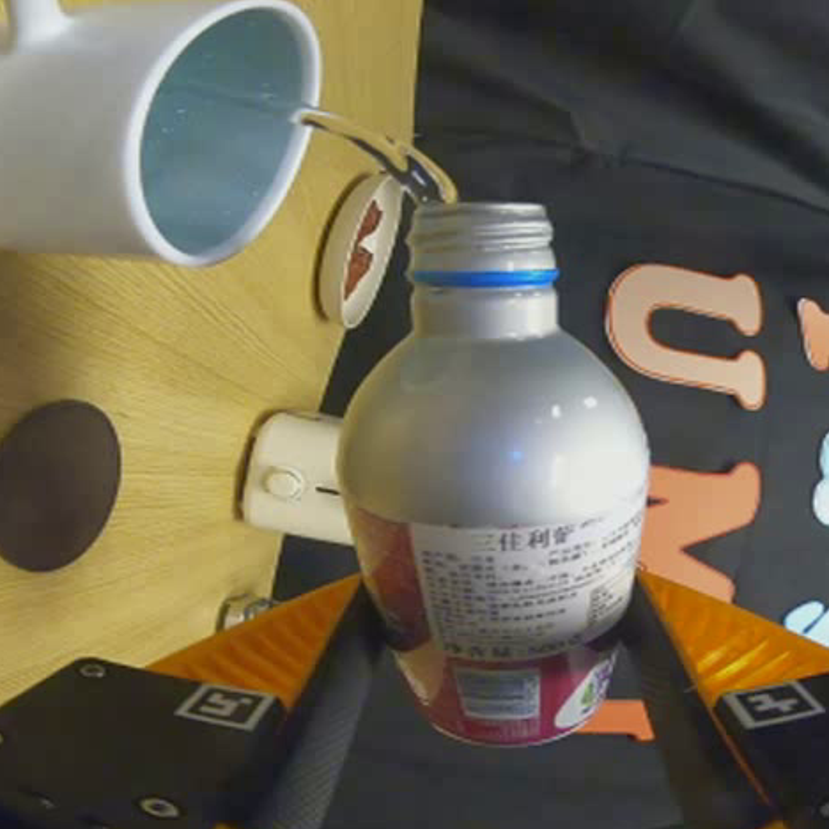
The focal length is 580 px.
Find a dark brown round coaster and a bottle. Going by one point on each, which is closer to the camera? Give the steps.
Dark brown round coaster: pixel (50, 473), depth ≈ 19.8 cm
Bottle: pixel (491, 447), depth ≈ 9.6 cm
Compare the depths: 9.6 < 19.8
Closer to the camera: bottle
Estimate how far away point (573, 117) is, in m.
0.912
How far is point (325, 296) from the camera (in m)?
0.554
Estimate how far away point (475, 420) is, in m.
0.098
